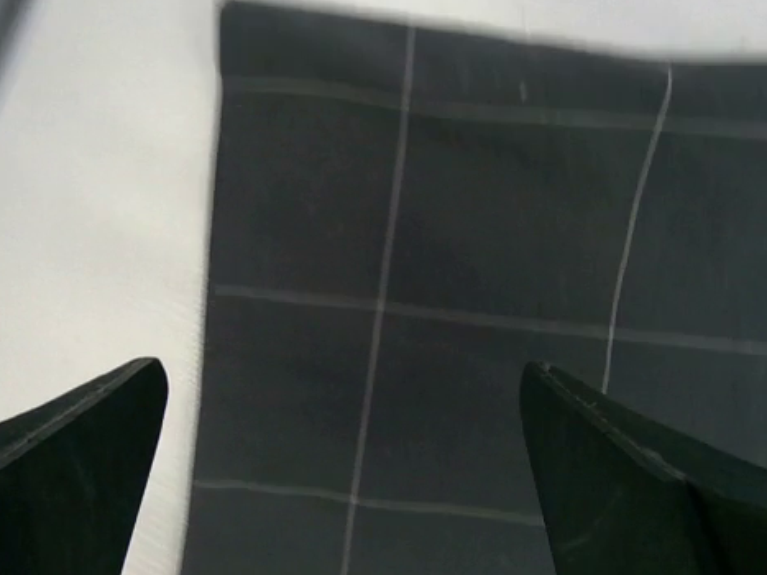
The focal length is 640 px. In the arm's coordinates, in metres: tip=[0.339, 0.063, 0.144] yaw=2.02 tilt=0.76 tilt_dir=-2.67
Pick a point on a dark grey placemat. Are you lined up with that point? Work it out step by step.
Dark grey placemat: at (447, 211)
Going straight down, the gripper lands at: (360, 305)
Gap right in the picture ≈ 0.036 m
Gap up in the picture ≈ 0.039 m
Picture right, in the arm's axes = (cos(yaw), sin(yaw)) = (cos(2.02), sin(2.02)) = (-0.434, 0.901)
Picture up, in the arm's axes = (-sin(yaw), cos(yaw)) = (-0.901, -0.434)
Move = gap right · picture right + gap up · picture up = 0.036 · (-0.434, 0.901) + 0.039 · (-0.901, -0.434) = (-0.051, 0.016) m
New position = tip + move = (0.339, 0.063) + (-0.051, 0.016) = (0.288, 0.079) m
Length of the move = √((-0.051)² + 0.016²) = 0.053 m
Lined up (within 0.02 m)? 0.053 ≥ 0.02, so no
